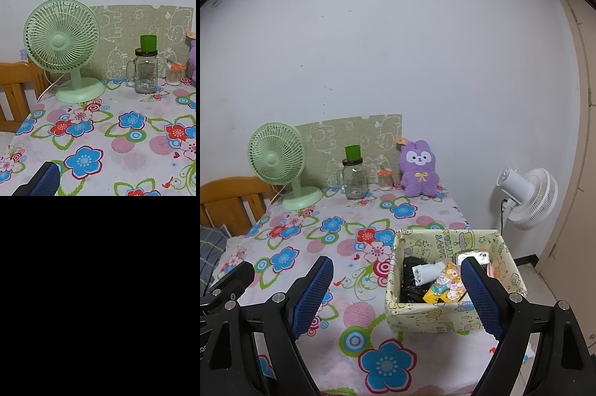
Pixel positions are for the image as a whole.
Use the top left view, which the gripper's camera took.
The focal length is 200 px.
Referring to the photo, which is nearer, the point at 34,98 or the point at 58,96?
the point at 58,96

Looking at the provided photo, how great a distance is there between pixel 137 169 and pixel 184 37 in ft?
1.759

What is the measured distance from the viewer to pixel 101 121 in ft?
1.729

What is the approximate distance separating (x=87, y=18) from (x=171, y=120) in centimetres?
34.7

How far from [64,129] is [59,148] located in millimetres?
71

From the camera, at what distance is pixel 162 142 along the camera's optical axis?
41.8cm

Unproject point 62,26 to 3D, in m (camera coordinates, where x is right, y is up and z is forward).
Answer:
(-0.097, 0.182, 0.486)

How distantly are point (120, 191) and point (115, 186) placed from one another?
0.015m

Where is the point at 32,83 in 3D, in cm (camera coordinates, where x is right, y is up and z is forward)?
(-28.6, 6.3, 81.8)

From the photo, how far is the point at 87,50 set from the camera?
0.534 meters

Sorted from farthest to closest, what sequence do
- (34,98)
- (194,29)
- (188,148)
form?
(34,98), (194,29), (188,148)

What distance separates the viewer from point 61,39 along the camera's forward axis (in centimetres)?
49.4

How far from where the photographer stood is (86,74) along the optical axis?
2.575 ft

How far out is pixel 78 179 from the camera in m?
0.357

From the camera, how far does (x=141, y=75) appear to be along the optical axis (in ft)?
2.010

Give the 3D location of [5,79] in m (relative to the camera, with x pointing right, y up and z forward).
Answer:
(-0.409, 0.080, 0.798)

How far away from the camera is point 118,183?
1.108 ft

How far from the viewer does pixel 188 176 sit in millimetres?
321

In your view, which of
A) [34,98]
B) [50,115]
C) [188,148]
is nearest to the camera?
[188,148]

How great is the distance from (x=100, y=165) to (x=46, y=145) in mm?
153

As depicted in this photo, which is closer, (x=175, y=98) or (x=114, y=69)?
(x=175, y=98)

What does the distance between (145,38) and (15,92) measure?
592mm

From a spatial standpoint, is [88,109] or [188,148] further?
[88,109]
